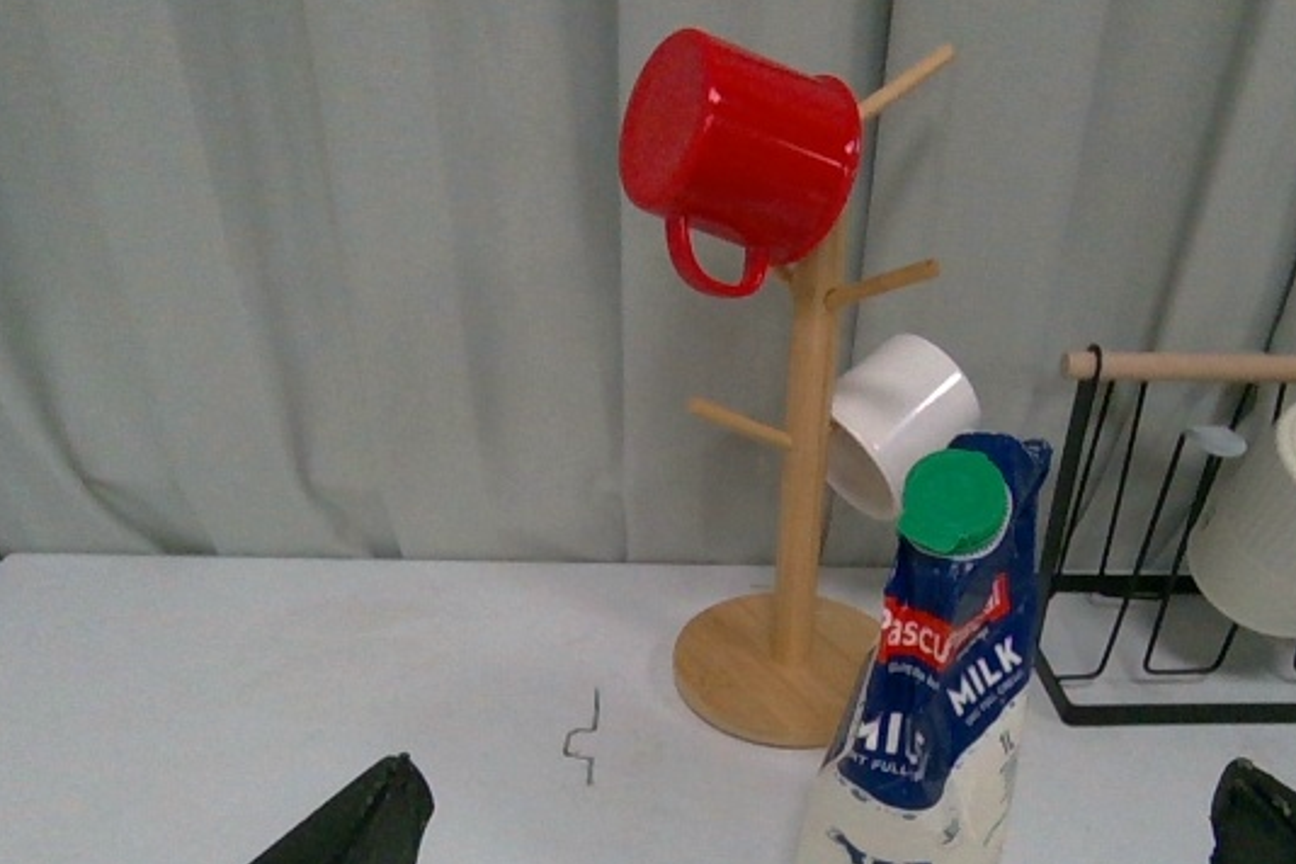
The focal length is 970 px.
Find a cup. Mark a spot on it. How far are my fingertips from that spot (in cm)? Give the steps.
Where the fingertips would meet: at (795, 767), depth ≈ 10.2 cm
Cup: at (741, 146), depth ≈ 34.4 cm
Forward = object depth - fingertip depth = 34.4 - 10.2 = 24.2 cm
Right of the fingertips ≈ 0.2 cm
Down from the fingertips ≈ -17.0 cm
Total distance = sqrt(forward^2 + right^2 + down^2) = sqrt(24.2^2 + 0.2^2 + (-17.0)^2) = 29.6 cm
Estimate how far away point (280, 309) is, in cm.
51.3
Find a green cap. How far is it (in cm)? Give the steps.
Position in the image: (957, 493)
Edge pixels: (904, 502), (1008, 502)
Span in pixels = 1008 - 904 = 104 px
Actual span ≈ 3.0 cm
Distance from the camera = focal length * actual span / span in pixels = 970 * 3.0 / 104 = 28.0 cm
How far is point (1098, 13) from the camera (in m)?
0.432
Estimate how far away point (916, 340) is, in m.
0.475
